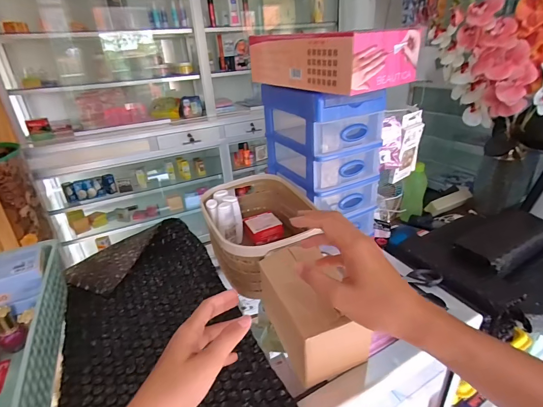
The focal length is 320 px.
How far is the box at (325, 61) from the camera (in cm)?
45.5
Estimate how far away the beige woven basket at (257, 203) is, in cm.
52.1
